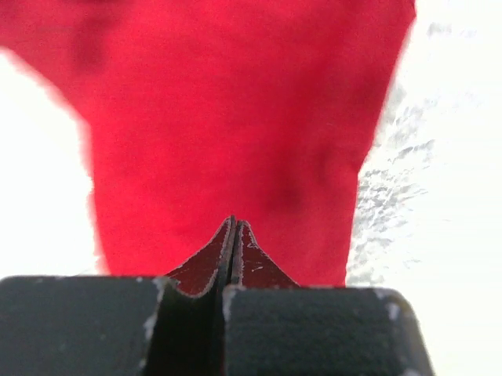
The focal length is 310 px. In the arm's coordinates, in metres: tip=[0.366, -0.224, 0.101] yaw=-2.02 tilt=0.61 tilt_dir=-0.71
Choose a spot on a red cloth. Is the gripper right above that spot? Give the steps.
Red cloth: at (225, 107)
Going straight down, the gripper lands at: (223, 181)
Error right in the image ≈ 0.002 m
Error up in the image ≈ 0.053 m
Image right, in the arm's axes = (cos(yaw), sin(yaw)) = (cos(-2.02), sin(-2.02)) = (-0.434, -0.901)
Image up, in the arm's axes = (-sin(yaw), cos(yaw)) = (0.901, -0.434)
Move = error right × image right + error up × image up = 0.002 × (-0.434, -0.901) + 0.053 × (0.901, -0.434) = (0.047, -0.025) m
Target = tip + move = (0.366, -0.224) + (0.047, -0.025) = (0.413, -0.249) m
Distance to move = √(0.047² + (-0.025)²) = 0.053 m
Lined up (within 0.02 m)? 0.053 ≥ 0.02, so no
